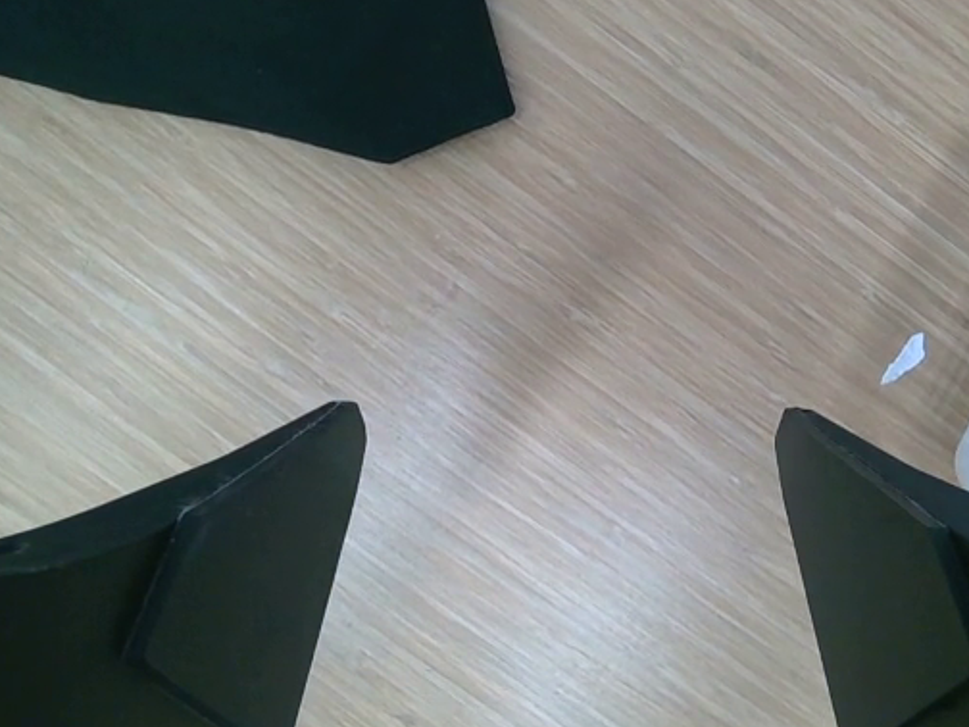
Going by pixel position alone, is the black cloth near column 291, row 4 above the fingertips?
Yes

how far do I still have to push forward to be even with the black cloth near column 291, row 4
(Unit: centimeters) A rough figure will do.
23 centimeters

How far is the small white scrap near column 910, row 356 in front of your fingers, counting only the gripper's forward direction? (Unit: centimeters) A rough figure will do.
13 centimeters

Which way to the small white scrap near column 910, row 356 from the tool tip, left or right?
Right

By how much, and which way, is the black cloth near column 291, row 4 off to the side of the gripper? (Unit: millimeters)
Left by 122 millimeters

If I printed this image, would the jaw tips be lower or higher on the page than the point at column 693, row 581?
Higher

